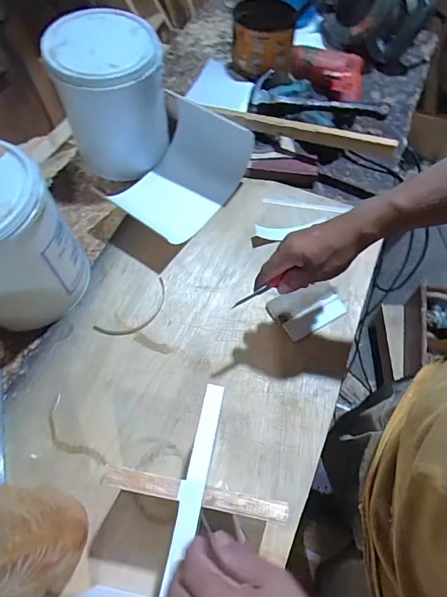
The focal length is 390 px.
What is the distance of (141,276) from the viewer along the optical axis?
2.099ft

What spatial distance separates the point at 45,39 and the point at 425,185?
0.623 m

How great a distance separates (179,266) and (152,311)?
0.293ft

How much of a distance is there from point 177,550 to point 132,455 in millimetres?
176

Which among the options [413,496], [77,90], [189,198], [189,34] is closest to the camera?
[413,496]

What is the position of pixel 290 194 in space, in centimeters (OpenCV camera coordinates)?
(12.4, -19.1, 71.8)

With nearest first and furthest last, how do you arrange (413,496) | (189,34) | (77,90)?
1. (413,496)
2. (77,90)
3. (189,34)

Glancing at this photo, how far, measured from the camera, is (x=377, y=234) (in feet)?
1.356

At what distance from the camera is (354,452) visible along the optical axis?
26.00 inches

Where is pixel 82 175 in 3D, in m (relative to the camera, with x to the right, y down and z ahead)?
(-0.279, -0.243, 0.770)

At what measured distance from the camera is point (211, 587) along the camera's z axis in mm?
266

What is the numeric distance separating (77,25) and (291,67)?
17.00 inches

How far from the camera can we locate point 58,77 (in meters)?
0.609

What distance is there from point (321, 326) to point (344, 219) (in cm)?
20.4

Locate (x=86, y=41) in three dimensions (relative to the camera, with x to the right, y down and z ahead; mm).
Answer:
(-217, -406, 622)

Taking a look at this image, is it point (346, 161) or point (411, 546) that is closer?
point (411, 546)

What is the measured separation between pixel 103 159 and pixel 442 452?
76.5 centimetres

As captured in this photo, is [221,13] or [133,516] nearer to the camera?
[133,516]

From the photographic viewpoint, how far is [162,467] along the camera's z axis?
49.1 centimetres

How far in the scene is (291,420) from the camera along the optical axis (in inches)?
20.73

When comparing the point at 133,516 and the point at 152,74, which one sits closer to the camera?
the point at 133,516

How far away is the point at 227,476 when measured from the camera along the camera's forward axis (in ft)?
1.596

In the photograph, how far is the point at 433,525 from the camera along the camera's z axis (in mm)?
253
